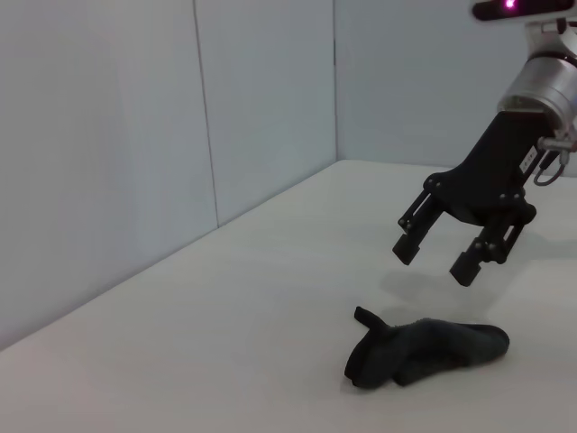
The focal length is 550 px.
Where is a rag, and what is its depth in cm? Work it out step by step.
Location: (424, 350)
Endpoints: (355, 347), (481, 364)
Span in pixels = √((481 − 355)² + (364 − 347)²) = 127 px
True span ≈ 10.9 cm
Distance = focal length × true span / span in pixels = 550 × 10.9 / 127 = 47.2 cm
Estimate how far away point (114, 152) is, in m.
0.597
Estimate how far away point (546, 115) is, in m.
0.443
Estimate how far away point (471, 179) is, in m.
0.454
